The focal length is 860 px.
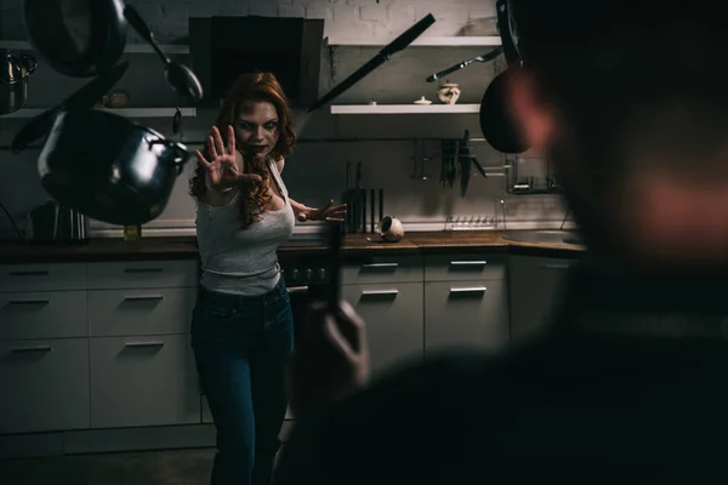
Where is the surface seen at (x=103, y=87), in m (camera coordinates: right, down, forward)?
(-0.16, -0.10, 0.54)

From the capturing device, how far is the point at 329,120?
4398mm

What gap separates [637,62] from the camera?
32 centimetres

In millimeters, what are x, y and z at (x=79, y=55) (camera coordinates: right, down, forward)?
(-182, -120, 549)

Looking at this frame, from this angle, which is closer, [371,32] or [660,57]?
[660,57]

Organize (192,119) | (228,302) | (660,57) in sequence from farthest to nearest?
(192,119) → (228,302) → (660,57)

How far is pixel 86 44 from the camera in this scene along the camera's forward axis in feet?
1.80

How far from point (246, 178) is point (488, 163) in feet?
11.5

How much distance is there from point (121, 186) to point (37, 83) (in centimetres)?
397

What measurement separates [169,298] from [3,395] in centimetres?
82

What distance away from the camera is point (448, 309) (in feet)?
12.9

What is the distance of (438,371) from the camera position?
1.19 feet

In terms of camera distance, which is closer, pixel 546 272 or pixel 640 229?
pixel 640 229

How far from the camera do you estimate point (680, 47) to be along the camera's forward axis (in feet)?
1.02

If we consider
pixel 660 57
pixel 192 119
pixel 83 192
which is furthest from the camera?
pixel 192 119

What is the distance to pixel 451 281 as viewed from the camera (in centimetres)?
390

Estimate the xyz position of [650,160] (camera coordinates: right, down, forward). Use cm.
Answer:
(11, -3, 32)

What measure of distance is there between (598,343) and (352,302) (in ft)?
11.5

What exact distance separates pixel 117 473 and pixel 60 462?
319 millimetres

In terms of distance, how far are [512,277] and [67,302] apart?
1976 millimetres

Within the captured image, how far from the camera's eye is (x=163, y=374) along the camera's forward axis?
3.74 meters

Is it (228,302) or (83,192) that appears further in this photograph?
(228,302)

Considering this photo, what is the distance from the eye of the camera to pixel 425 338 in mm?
3936
